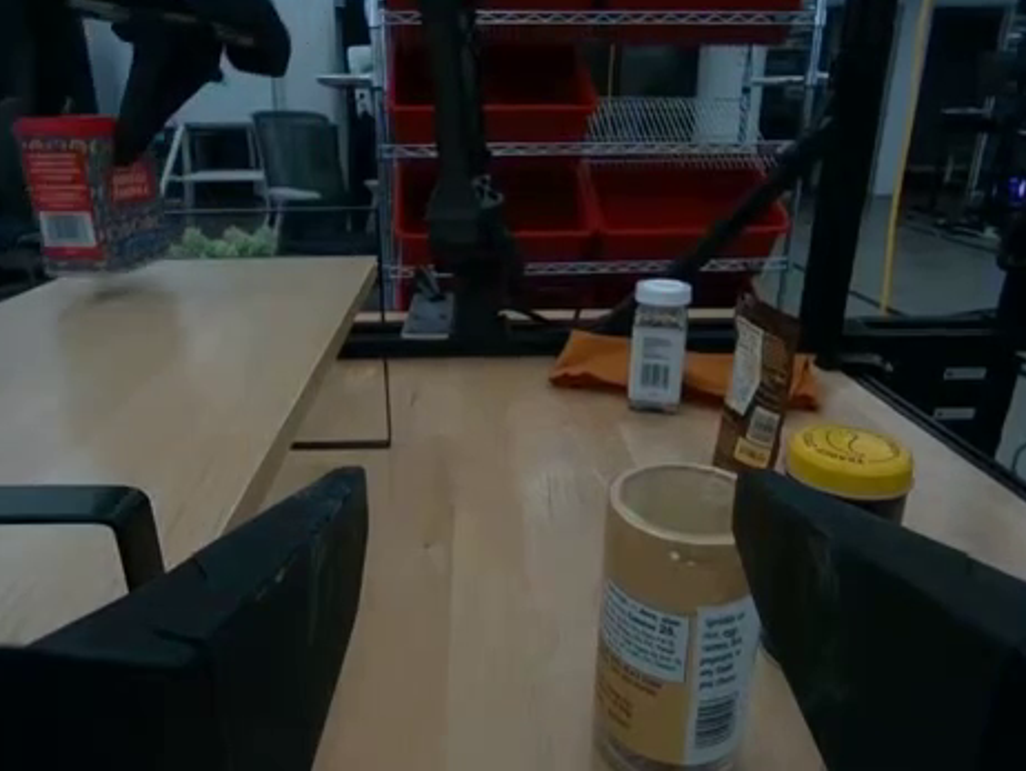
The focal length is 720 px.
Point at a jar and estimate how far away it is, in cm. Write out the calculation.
Pixel: (665, 294)
Opposite edges: (653, 408), (665, 280)
Span in the image = √((665 − 653)² + (408 − 280)²) = 129 px
Physical span ≈ 10.9 cm
Distance from the camera = focal length × physical span ÷ span in the image = 720 × 10.9 ÷ 129 = 60.8 cm
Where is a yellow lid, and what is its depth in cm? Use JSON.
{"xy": [851, 463], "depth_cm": 29.2}
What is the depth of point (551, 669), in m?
0.331
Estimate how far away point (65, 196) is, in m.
0.366
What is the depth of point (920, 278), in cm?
387.7
